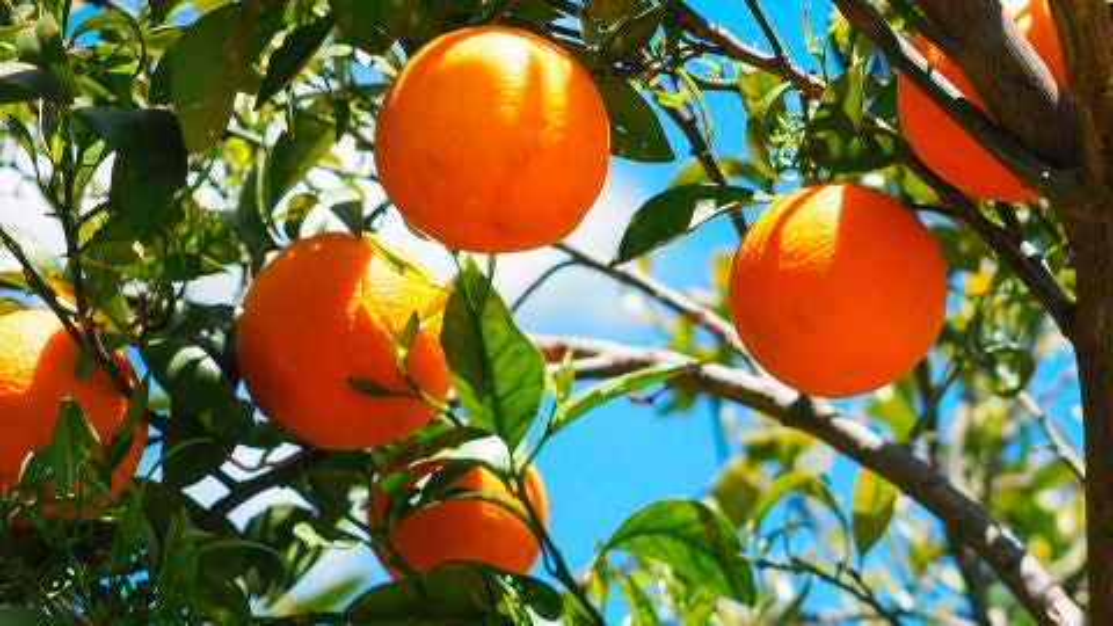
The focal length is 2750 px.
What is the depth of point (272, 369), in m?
1.03
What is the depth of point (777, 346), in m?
0.91
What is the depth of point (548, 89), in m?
0.86
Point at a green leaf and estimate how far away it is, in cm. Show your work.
Pixel: (490, 360)
Opposite edges: (469, 258), (515, 446)
Size in pixels = sqrt((515 - 469)**2 + (446 - 258)**2) = 194 px
True size ~ 6.9 cm
Depth = focal length * true size / size in pixels = 2750 * 6.9 / 194 = 97.8 cm
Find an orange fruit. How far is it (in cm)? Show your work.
Pixel: (492, 140)
Opposite edges: (379, 119), (606, 161)
Size in pixels = sqrt((606 - 379)**2 + (161 - 119)**2) = 231 px
True size ~ 7.2 cm
Depth = focal length * true size / size in pixels = 2750 * 7.2 / 231 = 85.7 cm
